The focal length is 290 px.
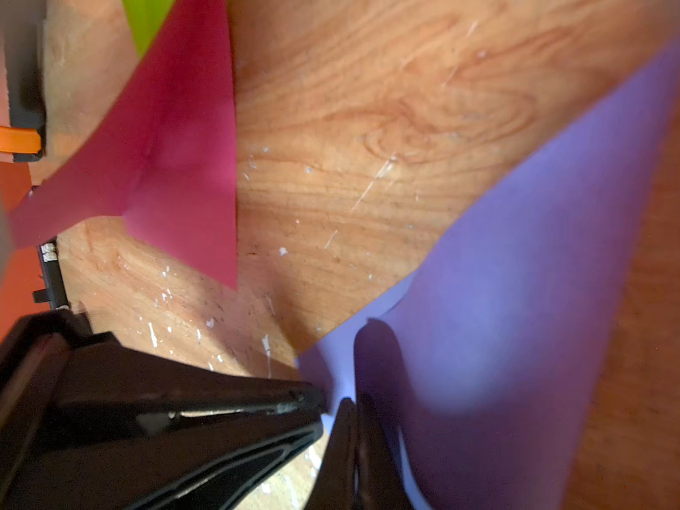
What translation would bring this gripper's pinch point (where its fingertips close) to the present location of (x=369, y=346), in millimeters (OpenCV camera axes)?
(4, -19, 4)

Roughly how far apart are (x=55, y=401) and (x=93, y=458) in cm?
2.2

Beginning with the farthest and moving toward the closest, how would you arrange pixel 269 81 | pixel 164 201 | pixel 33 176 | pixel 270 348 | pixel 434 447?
1. pixel 33 176
2. pixel 164 201
3. pixel 270 348
4. pixel 269 81
5. pixel 434 447

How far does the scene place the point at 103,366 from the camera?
4.03 inches

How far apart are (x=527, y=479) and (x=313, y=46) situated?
0.137 meters

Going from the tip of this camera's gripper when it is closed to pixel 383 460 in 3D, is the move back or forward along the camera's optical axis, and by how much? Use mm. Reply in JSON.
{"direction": "back", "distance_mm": 28}

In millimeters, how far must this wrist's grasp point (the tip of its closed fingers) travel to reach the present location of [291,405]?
27

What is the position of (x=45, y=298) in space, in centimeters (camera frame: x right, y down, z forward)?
(-45.2, 6.2, 46.9)

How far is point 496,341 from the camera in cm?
7.3

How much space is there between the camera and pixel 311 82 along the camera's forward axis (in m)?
0.100

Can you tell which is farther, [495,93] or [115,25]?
[115,25]

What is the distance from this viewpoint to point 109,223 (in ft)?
0.893

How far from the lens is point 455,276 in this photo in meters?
0.077

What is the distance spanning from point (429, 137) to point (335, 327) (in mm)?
70

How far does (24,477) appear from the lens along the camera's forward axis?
0.251 ft

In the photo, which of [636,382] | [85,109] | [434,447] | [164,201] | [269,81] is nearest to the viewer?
[636,382]

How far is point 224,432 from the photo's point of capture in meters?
0.093

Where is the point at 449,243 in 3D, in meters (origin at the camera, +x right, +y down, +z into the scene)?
(0.030, -0.003, 0.077)

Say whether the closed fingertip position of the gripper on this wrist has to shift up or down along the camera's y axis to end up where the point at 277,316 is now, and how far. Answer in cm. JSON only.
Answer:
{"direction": "up", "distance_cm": 2.3}

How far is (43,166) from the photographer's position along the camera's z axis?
16.99 inches

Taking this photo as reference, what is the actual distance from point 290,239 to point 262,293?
0.033m

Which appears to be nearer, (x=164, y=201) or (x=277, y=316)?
(x=277, y=316)

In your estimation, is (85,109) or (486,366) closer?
(486,366)

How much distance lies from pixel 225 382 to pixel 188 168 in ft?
0.369

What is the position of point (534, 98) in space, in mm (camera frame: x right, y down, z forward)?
(44, -33, 61)

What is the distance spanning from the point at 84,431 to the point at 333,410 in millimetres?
80

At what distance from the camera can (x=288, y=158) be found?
113 mm
